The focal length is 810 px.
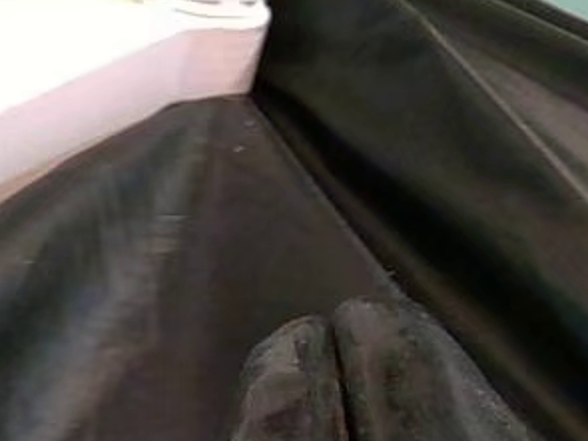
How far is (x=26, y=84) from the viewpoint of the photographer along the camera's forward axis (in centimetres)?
22.8

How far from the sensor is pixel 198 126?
0.255m

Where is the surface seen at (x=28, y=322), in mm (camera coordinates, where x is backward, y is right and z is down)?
(-158, -52, 20)

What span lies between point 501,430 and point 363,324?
20mm

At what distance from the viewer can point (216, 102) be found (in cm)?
28.2

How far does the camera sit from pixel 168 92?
28.1cm

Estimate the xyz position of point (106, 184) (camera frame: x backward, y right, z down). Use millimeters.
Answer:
(-200, -46, -9)

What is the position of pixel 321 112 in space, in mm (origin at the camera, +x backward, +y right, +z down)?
(-264, 9, -35)

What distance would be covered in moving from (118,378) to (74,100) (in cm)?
10.1

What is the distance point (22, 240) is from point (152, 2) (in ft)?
0.502

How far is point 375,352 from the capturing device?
76 millimetres

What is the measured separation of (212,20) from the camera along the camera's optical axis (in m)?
0.292

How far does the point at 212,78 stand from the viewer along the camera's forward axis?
29.8 cm

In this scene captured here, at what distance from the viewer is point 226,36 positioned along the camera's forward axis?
0.293 m

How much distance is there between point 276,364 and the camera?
78 mm
